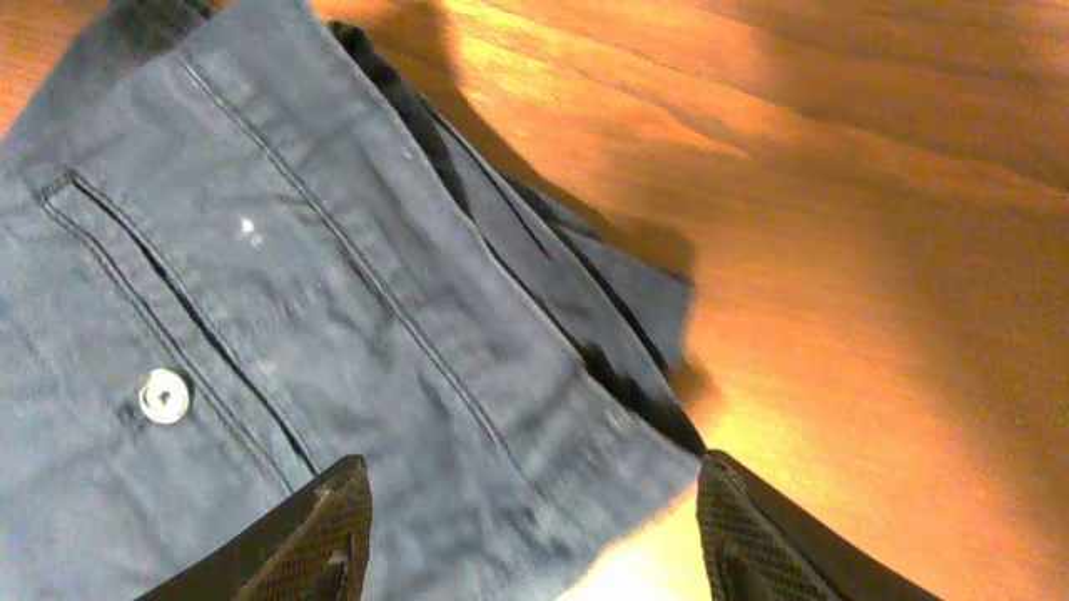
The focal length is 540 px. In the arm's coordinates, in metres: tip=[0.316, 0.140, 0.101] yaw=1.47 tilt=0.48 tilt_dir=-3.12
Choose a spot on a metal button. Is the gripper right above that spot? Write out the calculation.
Metal button: pixel (164, 396)
Going straight down, the gripper lands at: (549, 406)
Gap right in the image ≈ -0.154 m
Gap up in the image ≈ 0.002 m
Image right, in the arm's axes = (cos(yaw), sin(yaw)) = (cos(1.47), sin(1.47)) = (0.101, 0.995)
Image up, in the arm's axes = (-sin(yaw), cos(yaw)) = (-0.995, 0.101)
Move = gap right × image right + gap up × image up = -0.154 × (0.101, 0.995) + 0.002 × (-0.995, 0.101) = (-0.018, -0.153) m
Goal = tip + move = (0.316, 0.140) + (-0.018, -0.153) = (0.298, -0.013) m
Length of the move = √((-0.018)² + (-0.153)²) = 0.154 m
Lined up (within 0.02 m)? 0.154 ≥ 0.02, so no
